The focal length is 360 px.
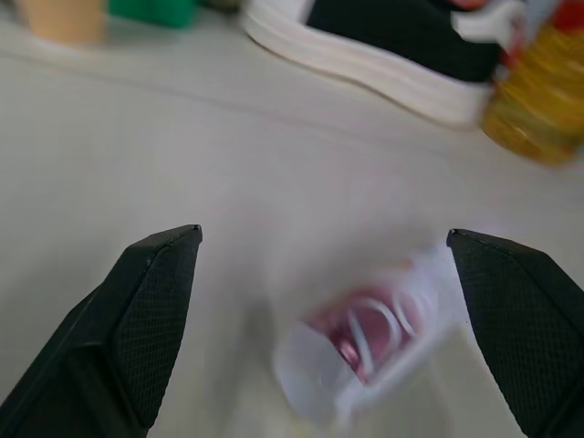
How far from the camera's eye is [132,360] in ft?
0.20

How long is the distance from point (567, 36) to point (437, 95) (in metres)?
0.11

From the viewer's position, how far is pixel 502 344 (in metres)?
0.08

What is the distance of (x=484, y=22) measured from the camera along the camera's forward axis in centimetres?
32.7

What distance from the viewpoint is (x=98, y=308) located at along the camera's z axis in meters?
0.06

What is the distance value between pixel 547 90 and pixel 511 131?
44 millimetres

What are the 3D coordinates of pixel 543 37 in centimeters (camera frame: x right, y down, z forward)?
(22.5, -16.1, 31.9)

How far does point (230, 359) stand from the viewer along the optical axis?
126 mm

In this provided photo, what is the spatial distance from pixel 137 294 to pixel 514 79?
0.40 m

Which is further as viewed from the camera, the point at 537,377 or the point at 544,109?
the point at 544,109

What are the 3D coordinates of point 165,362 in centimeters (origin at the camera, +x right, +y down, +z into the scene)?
(-2.5, 3.0, 7.4)

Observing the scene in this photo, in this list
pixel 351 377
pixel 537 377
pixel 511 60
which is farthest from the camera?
pixel 511 60

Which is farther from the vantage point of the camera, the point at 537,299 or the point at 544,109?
the point at 544,109

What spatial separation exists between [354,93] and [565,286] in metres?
0.34

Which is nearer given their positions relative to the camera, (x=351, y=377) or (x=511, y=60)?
(x=351, y=377)

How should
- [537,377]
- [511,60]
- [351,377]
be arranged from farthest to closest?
[511,60] → [351,377] → [537,377]

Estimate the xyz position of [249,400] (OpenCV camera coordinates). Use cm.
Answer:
(-1.3, 5.9, 11.8)

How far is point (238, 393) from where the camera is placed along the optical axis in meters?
0.12

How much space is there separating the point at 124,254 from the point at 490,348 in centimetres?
8.2

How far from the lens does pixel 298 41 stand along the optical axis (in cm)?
36.2

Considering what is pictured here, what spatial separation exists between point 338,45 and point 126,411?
1.199ft

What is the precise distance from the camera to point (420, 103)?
361 millimetres

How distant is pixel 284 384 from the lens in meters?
0.12
